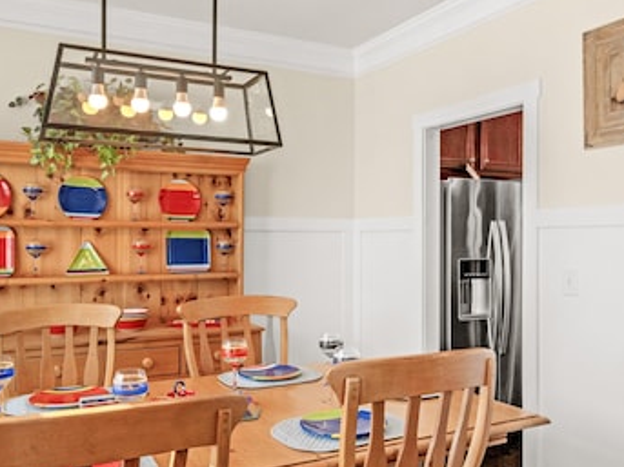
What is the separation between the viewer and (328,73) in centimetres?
403

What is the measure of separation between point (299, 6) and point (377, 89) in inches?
34.9

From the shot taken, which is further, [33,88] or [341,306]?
[341,306]

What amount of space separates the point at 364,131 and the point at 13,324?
8.67 feet

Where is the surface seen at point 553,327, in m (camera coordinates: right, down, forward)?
(1.09, 0.44, 2.85)

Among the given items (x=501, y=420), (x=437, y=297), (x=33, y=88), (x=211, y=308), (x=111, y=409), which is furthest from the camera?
(x=437, y=297)

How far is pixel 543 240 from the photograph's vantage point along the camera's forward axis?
291cm

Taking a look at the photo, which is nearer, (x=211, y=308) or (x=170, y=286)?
(x=211, y=308)

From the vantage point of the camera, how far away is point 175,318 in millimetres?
3368

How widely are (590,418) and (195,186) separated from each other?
2.32m

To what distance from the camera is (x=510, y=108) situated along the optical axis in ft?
10.1

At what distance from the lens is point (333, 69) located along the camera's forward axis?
405 cm

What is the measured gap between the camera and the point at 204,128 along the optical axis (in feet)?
7.05

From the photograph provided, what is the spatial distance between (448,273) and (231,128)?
2.15 meters

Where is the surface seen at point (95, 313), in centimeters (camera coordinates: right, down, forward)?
(-88, 32, 229)

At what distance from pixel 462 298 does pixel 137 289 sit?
2.08 m

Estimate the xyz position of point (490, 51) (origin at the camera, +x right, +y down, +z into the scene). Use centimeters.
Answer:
(90, -93, 319)

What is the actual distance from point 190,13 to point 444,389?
2740mm

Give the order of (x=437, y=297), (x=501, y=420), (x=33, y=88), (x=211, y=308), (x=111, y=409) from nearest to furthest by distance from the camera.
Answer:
(x=111, y=409), (x=501, y=420), (x=211, y=308), (x=33, y=88), (x=437, y=297)

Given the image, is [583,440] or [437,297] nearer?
[583,440]

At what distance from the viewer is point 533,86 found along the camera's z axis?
2957 mm

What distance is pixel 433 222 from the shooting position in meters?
3.62

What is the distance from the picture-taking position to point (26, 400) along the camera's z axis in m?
1.79
